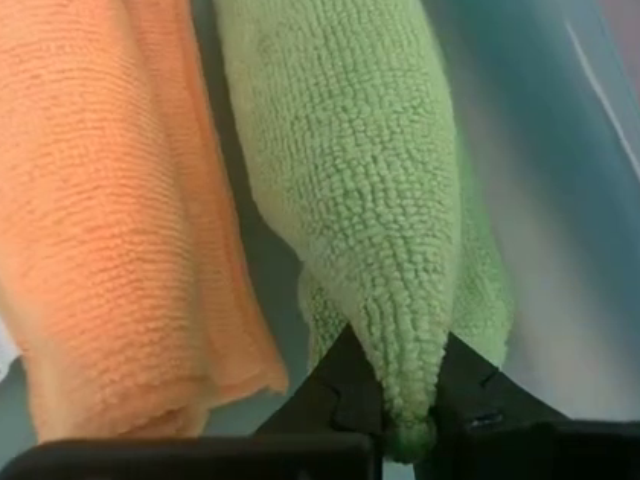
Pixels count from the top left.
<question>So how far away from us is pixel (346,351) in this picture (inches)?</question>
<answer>3.2 inches, roughly.</answer>
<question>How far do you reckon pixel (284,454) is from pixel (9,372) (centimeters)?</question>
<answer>Estimated: 13.2 centimeters.</answer>
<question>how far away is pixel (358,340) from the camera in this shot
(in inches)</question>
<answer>I'd say 3.4 inches.</answer>
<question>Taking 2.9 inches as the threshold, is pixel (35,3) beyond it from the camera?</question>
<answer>yes</answer>
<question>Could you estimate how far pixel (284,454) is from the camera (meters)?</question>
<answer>Roughly 0.034 meters.</answer>
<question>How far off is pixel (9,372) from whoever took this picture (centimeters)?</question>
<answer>Approximately 13.5 centimeters.</answer>
